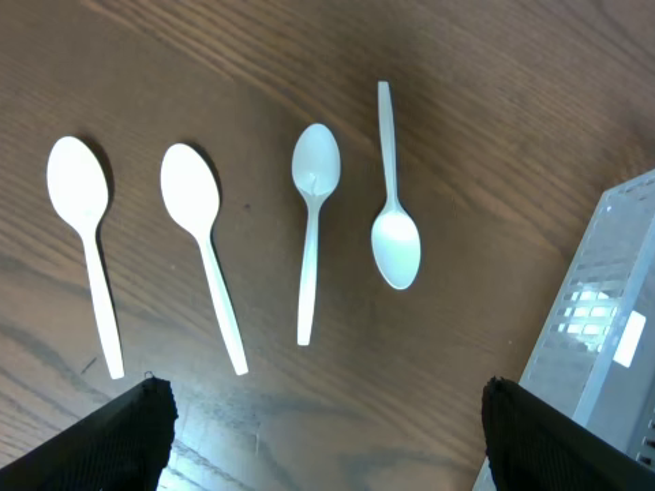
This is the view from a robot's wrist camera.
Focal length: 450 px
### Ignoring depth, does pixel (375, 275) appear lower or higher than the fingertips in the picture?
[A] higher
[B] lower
[A]

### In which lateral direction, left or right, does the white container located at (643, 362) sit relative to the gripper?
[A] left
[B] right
[B]

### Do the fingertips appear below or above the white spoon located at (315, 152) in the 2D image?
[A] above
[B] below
[B]

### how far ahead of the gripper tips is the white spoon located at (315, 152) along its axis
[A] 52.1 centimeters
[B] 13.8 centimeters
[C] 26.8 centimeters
[C]

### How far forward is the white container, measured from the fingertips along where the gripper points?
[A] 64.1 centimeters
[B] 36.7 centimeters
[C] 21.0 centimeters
[C]

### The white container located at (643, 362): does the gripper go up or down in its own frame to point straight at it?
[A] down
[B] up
[A]

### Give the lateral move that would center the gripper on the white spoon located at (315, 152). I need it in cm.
Left 0.6 centimeters

